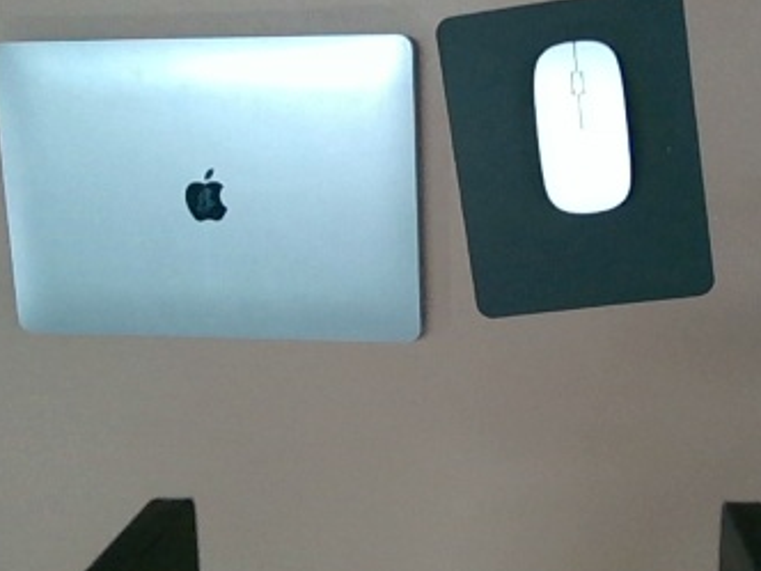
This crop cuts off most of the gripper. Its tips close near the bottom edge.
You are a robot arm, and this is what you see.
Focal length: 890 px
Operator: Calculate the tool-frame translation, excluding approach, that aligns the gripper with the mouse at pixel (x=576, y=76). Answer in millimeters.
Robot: Right 50 mm, up 113 mm.
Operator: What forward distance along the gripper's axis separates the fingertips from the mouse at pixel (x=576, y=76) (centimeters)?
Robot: 42.5 cm.
